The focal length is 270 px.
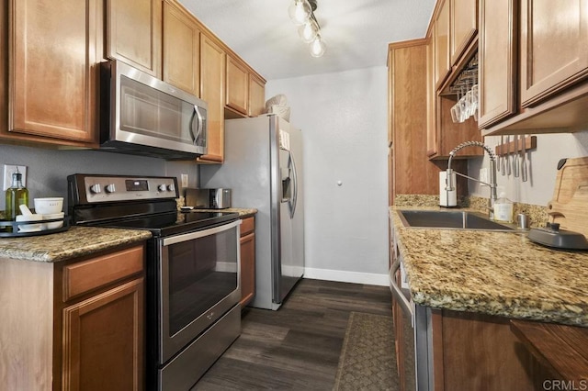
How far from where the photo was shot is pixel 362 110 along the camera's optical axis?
3.03 meters

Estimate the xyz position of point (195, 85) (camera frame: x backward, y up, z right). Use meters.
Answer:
(-2.09, 0.85, -0.76)

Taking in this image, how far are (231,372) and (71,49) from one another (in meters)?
1.91

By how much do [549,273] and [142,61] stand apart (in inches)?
81.7

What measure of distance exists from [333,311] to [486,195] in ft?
4.95

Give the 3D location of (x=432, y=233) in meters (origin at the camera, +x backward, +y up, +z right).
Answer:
(-1.10, -0.16, 0.56)

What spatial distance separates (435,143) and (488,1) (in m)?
1.11

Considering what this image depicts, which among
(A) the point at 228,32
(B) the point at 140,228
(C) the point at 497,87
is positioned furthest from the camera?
(A) the point at 228,32

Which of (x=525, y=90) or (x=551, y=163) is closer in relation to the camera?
(x=525, y=90)

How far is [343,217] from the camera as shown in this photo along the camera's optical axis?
3119 millimetres

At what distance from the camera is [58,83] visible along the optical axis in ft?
4.11

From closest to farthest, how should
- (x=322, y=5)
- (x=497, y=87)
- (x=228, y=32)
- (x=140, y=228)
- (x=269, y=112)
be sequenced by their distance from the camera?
(x=497, y=87), (x=140, y=228), (x=322, y=5), (x=228, y=32), (x=269, y=112)

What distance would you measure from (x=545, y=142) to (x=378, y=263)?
2046mm

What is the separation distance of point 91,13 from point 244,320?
2224 mm

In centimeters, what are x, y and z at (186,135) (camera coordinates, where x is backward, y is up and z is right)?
(-189, 42, -75)

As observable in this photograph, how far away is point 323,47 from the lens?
92.6 inches

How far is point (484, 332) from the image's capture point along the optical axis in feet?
1.79

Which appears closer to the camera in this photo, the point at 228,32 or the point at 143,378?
the point at 143,378

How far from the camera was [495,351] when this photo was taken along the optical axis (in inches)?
21.3

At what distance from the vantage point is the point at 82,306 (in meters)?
1.02

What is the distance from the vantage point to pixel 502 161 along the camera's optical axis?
166 centimetres

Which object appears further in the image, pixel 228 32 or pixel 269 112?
pixel 269 112

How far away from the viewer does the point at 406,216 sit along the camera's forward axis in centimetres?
192
